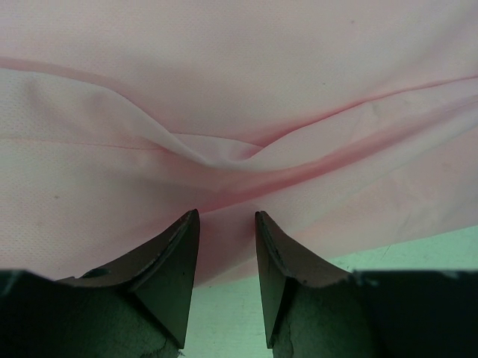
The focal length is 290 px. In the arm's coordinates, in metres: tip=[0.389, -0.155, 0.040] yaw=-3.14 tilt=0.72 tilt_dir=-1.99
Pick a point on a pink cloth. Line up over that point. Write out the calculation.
Pink cloth: pixel (324, 115)
Going straight down, the gripper lands at: (216, 203)
Error right in the image ≈ 0.065 m
Error up in the image ≈ 0.050 m
Image right, in the arm's axes = (cos(yaw), sin(yaw)) = (cos(-3.14), sin(-3.14)) = (-1.000, -0.002)
Image up, in the arm's axes = (-sin(yaw), cos(yaw)) = (0.002, -1.000)
Move = error right × image right + error up × image up = 0.065 × (-1.000, -0.002) + 0.050 × (0.002, -1.000) = (-0.065, -0.050) m
Goal = tip + move = (0.389, -0.155) + (-0.065, -0.050) = (0.324, -0.205) m
Length of the move = √((-0.065)² + (-0.050)²) = 0.082 m
Lined up before the move (within 0.02 m)? 0.082 ≥ 0.02, so no
